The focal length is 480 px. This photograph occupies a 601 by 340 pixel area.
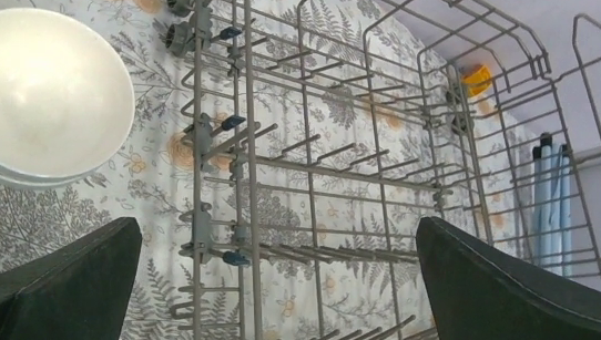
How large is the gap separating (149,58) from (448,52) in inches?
20.36

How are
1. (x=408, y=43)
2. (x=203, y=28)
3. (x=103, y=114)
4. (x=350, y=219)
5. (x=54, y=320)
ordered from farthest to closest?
1. (x=408, y=43)
2. (x=350, y=219)
3. (x=203, y=28)
4. (x=103, y=114)
5. (x=54, y=320)

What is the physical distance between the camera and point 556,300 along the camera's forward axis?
0.268 ft

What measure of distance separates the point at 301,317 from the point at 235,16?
1.101ft

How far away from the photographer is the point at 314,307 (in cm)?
50.8

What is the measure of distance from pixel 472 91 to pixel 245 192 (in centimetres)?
47.7

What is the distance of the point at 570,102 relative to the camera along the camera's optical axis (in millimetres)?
855

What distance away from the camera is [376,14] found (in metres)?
0.71

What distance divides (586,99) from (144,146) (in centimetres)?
76.4

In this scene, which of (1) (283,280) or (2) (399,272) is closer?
(1) (283,280)

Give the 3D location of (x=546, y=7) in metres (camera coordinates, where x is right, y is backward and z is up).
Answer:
(0.348, -0.677, 0.232)

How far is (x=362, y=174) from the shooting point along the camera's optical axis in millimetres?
596

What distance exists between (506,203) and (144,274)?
2.022 feet

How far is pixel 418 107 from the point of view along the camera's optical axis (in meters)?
0.71

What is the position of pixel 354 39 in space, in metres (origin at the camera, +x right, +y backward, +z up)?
(0.074, -0.664, 0.182)

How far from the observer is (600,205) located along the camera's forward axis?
0.93m

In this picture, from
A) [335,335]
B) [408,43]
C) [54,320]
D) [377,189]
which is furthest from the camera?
[408,43]

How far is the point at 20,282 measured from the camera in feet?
0.29

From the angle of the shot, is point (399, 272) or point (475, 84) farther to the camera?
point (475, 84)

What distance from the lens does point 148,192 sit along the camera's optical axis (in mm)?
427

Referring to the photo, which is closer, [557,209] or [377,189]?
[377,189]

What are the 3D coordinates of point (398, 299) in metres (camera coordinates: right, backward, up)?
(0.119, -0.587, -0.158)

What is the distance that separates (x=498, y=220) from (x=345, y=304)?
1.181 feet
